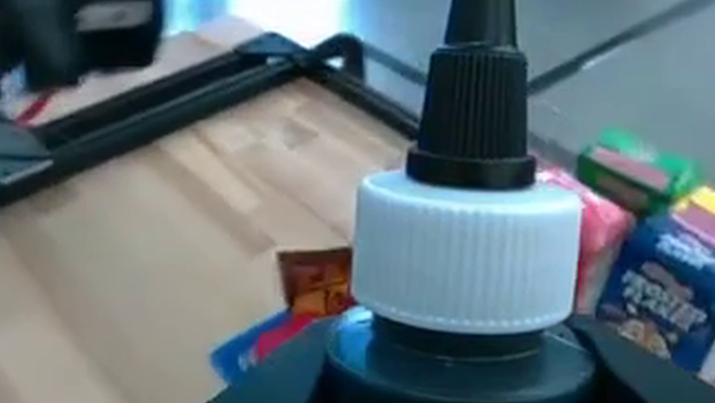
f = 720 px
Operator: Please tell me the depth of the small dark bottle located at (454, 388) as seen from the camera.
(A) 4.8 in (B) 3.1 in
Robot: (B) 3.1 in
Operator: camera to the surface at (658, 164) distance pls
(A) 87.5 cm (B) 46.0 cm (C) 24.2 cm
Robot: (B) 46.0 cm
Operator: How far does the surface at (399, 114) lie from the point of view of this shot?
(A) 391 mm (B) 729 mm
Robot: (B) 729 mm
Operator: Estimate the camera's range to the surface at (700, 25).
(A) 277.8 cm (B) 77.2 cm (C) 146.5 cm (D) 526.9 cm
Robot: (A) 277.8 cm
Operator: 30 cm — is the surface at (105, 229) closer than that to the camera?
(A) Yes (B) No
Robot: (B) No
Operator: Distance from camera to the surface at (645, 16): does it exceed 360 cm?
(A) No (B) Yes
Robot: (A) No
